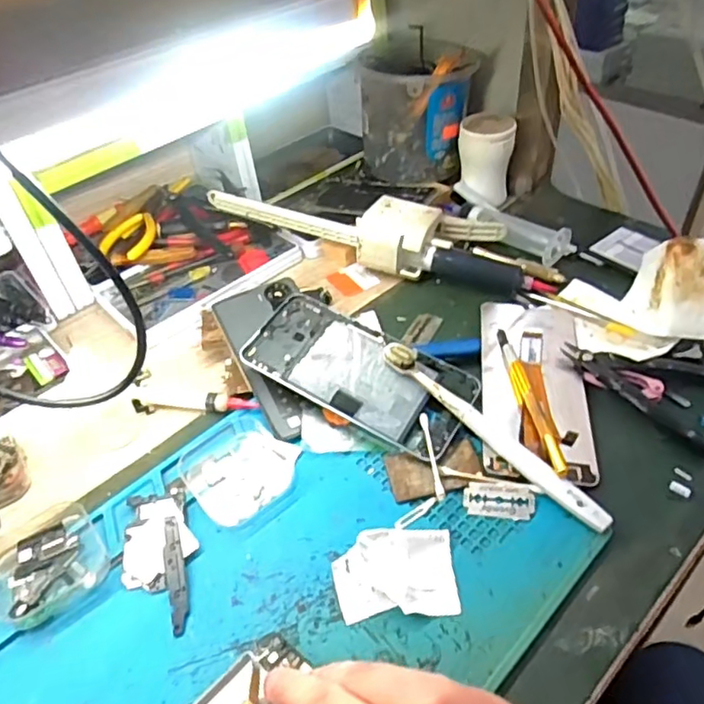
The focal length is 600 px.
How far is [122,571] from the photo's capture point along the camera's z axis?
361 mm

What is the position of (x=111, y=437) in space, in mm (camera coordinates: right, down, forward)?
(-179, 64, 448)

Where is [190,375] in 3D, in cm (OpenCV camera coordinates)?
(-13.0, 1.9, 48.7)

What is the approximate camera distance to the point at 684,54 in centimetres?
103.9

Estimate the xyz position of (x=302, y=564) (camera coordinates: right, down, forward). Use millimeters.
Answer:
(-30, 126, 359)

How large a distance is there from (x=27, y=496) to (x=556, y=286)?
441mm

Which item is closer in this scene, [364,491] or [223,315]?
[364,491]

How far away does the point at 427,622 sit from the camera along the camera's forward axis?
328 mm

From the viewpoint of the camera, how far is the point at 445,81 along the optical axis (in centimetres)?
57.5

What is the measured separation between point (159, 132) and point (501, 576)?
0.45m

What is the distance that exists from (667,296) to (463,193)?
241 mm

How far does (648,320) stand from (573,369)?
0.08m

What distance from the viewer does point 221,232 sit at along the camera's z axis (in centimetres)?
60.5

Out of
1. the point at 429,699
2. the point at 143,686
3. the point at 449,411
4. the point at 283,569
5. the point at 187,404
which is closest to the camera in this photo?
the point at 429,699

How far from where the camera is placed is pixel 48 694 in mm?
317

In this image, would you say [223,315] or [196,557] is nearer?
[196,557]

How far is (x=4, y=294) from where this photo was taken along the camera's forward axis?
0.59 metres

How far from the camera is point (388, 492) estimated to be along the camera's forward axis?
39.0 cm

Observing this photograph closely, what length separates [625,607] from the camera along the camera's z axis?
0.32 meters

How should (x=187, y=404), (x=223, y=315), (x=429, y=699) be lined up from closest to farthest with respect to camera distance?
(x=429, y=699) → (x=187, y=404) → (x=223, y=315)

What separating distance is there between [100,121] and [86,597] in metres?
0.36

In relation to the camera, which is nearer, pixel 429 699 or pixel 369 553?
pixel 429 699
